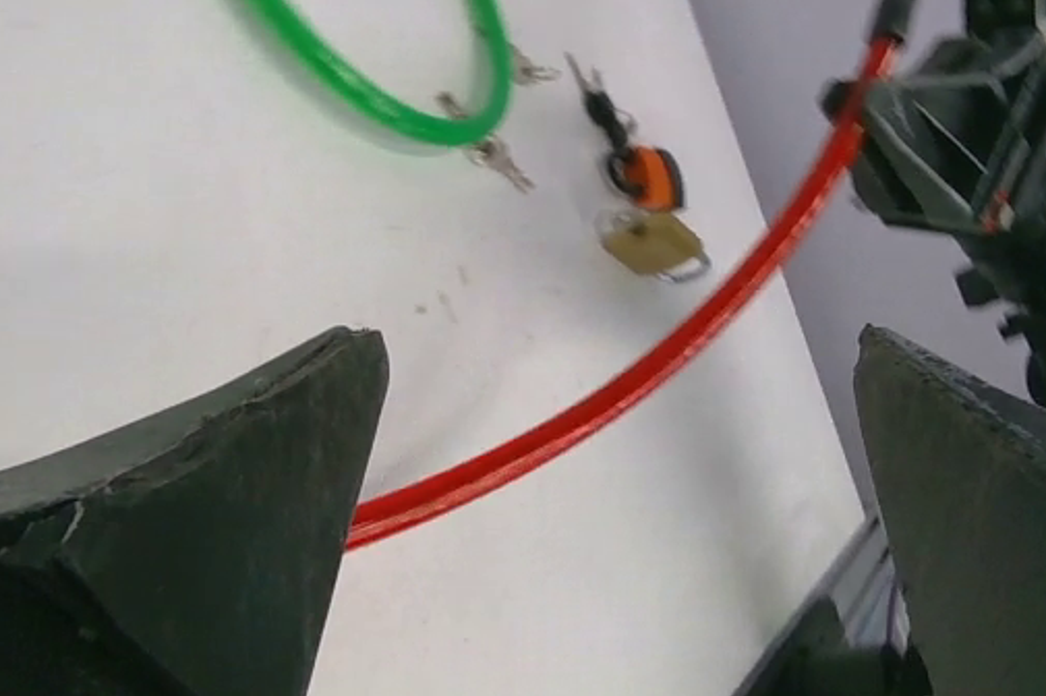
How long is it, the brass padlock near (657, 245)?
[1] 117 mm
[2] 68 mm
[2] 68 mm
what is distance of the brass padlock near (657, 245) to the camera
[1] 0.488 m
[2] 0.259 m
[1] 0.488 m
